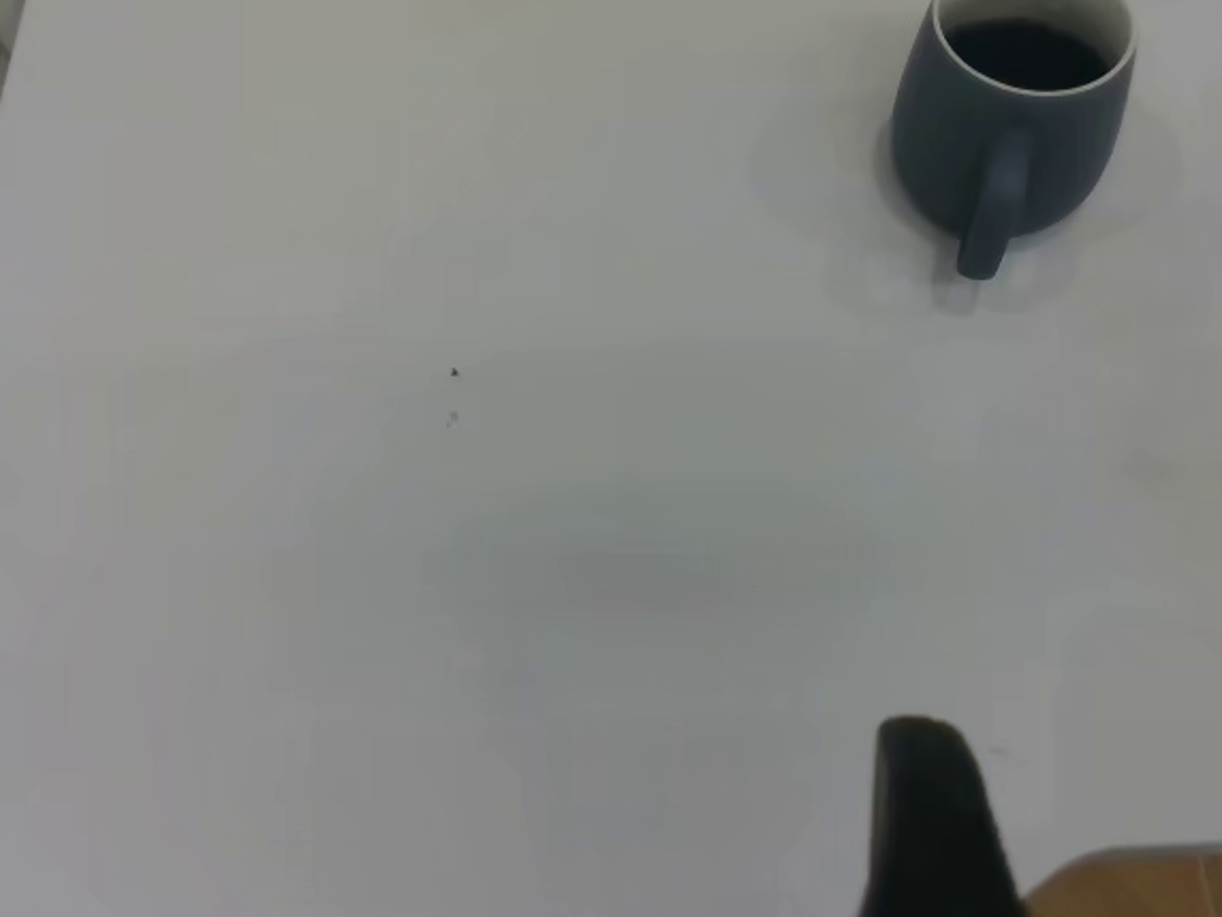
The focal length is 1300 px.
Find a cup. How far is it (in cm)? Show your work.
Pixel: (1013, 90)
Edge pixels: (897, 95), (1111, 148)
Apparent size = √((1111 - 897)² + (148 - 95)²) = 220 px
Physical size ≈ 9.2 cm
Distance from the camera = focal length · physical size / apparent size = 1300 · 9.2 / 220 = 54.4 cm
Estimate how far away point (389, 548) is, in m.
0.518
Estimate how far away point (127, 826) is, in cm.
47.3
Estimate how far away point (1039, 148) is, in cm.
51.6
